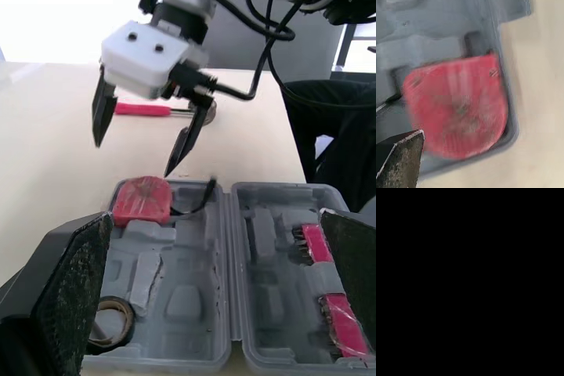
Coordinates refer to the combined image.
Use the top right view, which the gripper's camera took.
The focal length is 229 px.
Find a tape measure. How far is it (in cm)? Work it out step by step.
Pixel: (459, 114)
Endpoints: (447, 61), (466, 157)
Apparent size = √((466 - 447)² + (157 - 61)²) = 98 px
Real size ≈ 6.0 cm
Depth = focal length × real size / apparent size = 229 × 6.0 / 98 = 14.0 cm
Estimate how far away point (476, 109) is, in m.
0.143
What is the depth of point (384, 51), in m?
0.140
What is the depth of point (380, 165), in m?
0.063
